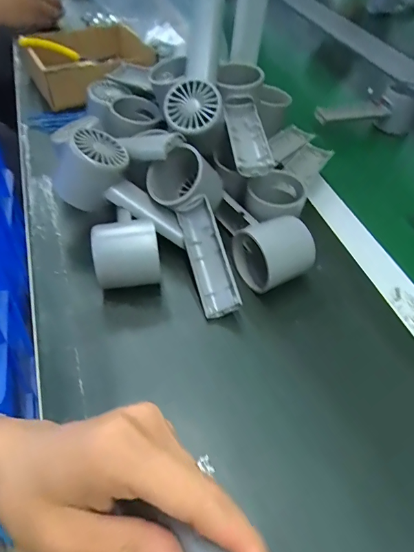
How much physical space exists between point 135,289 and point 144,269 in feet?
0.065

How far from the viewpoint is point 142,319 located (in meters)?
0.338

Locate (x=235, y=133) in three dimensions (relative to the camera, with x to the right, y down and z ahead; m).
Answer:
(0.027, -0.136, 0.379)

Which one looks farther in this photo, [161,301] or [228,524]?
[161,301]

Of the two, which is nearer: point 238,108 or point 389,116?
point 238,108

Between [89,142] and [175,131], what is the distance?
2.94 inches

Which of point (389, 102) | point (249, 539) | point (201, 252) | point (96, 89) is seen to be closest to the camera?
point (249, 539)

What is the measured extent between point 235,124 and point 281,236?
0.454ft

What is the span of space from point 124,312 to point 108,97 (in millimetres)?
254

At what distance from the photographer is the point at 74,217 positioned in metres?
0.406

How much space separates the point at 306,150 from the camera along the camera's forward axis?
45.8cm

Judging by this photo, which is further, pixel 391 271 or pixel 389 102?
pixel 389 102

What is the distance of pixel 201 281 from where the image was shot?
346 millimetres

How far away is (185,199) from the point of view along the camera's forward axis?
0.347m

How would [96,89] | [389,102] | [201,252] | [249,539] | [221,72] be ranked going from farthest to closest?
[389,102], [96,89], [221,72], [201,252], [249,539]

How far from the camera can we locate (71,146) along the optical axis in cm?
33.1

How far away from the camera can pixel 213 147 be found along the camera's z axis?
15.56 inches

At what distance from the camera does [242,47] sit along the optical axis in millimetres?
536

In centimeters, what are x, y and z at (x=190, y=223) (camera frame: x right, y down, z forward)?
(-1.6, -4.9, 36.5)

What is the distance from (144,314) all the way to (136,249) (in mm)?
56

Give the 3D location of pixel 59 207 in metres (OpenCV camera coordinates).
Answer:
(-0.156, -0.073, 0.419)

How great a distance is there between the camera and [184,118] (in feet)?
1.171

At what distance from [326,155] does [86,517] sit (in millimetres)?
415
